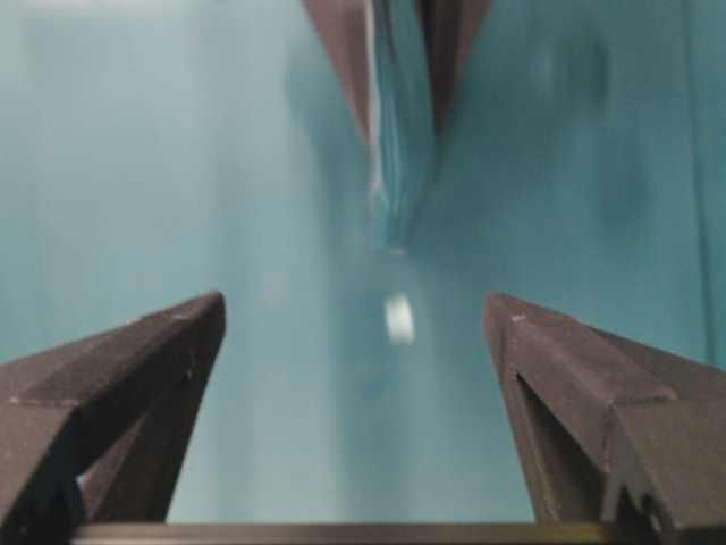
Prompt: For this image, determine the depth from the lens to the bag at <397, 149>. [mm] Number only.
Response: 218

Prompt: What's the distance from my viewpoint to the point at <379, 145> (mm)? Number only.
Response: 213

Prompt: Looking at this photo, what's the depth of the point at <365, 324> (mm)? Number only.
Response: 377

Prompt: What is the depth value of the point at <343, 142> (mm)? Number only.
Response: 376

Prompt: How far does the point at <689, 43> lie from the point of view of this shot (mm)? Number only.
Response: 366

